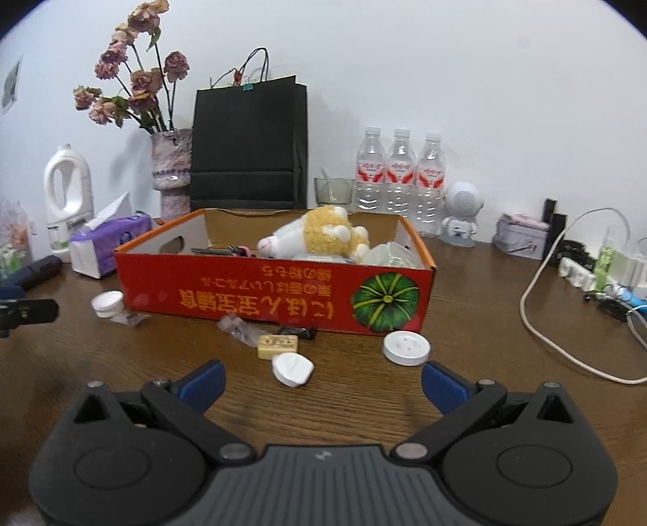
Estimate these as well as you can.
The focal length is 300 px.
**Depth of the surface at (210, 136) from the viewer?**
56.0 centimetres

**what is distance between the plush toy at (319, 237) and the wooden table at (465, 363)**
20.1 centimetres

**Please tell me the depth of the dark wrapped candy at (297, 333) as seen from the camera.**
26.8 centimetres

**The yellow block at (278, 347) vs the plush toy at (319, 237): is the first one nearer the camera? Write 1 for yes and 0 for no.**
1

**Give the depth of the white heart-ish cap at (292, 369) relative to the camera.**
21.7 centimetres

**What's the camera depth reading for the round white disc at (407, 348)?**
24.5 centimetres

